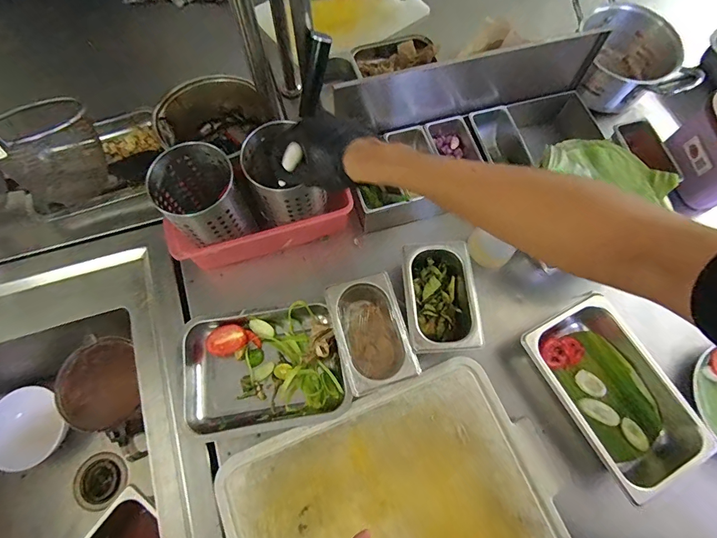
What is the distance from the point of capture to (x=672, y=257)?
12.03 inches

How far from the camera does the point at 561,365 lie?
63.0cm

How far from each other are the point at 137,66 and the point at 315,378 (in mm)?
834

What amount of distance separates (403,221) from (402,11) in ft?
1.811

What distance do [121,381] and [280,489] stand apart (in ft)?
1.308

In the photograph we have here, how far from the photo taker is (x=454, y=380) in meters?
0.600

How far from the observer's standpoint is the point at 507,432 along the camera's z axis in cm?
57.7

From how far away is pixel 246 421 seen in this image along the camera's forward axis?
1.925ft

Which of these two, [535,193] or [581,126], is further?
[581,126]

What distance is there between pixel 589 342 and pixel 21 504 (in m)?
1.191

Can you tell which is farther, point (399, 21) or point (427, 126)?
point (399, 21)

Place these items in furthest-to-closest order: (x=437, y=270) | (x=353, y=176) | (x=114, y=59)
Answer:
(x=114, y=59)
(x=437, y=270)
(x=353, y=176)

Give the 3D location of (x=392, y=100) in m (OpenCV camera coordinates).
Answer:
(0.063, -0.310, 0.721)

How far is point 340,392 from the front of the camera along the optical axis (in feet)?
1.996

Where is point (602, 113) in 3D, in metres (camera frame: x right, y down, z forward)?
(0.495, -0.314, 0.792)

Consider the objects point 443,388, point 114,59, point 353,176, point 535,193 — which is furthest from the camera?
point 114,59

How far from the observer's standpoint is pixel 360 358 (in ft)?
2.042

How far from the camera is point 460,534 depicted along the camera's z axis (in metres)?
0.522

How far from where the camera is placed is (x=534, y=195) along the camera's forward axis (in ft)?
1.128

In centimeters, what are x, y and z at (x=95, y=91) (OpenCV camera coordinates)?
(-59.6, -40.3, 89.4)

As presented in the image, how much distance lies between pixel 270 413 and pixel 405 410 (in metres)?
0.204

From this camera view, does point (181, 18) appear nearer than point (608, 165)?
No

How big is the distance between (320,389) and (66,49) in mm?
891
